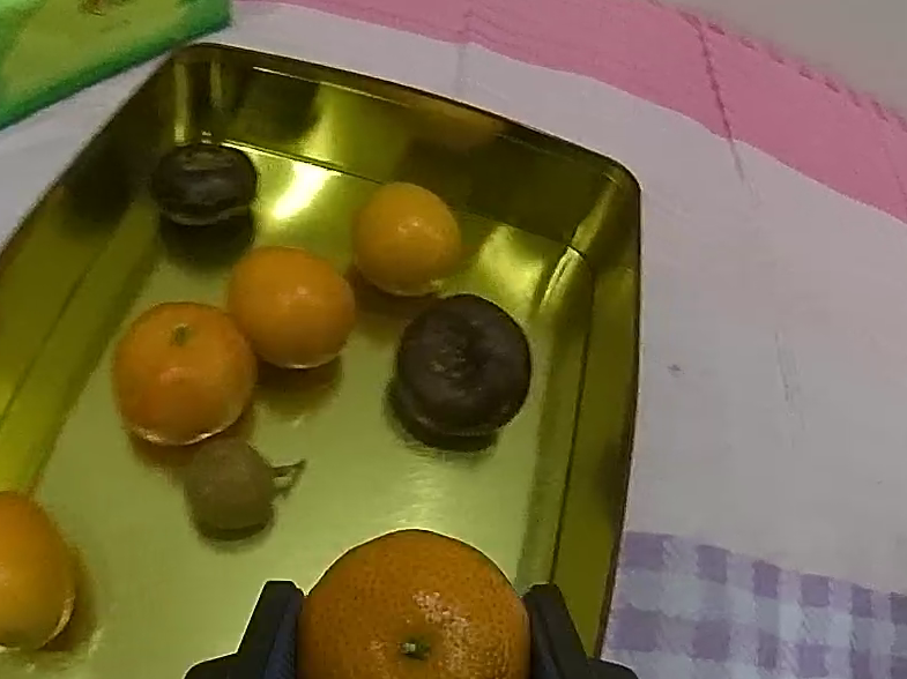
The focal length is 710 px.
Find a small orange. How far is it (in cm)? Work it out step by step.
Pixel: (184, 372)
Edge pixels: (184, 301), (184, 444)
Size in the image = 444 - 301 = 143 px
Physical size ≈ 3.9 cm
Depth = focal length × physical size / size in the image = 710 × 3.9 / 143 = 19.4 cm
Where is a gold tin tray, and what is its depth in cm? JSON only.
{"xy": [10, 409], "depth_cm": 19.3}
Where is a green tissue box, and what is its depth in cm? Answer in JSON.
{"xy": [36, 7], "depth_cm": 22.1}
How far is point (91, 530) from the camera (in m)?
0.187
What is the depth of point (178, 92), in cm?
23.2
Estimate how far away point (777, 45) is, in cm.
41.8
